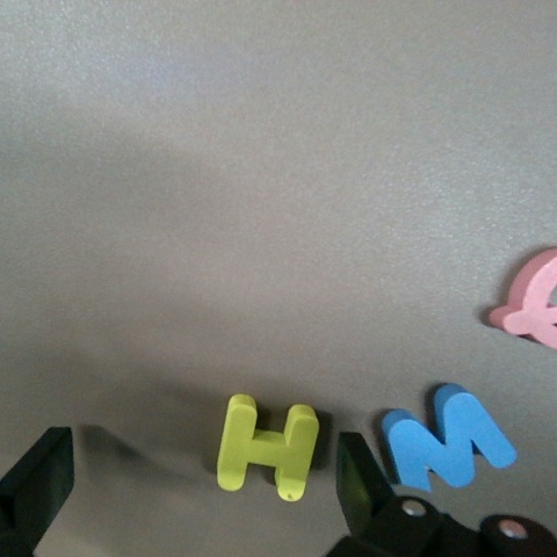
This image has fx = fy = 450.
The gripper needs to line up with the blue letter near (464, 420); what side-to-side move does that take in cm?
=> 8.5 centimetres right
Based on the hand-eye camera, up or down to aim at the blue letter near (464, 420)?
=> Up
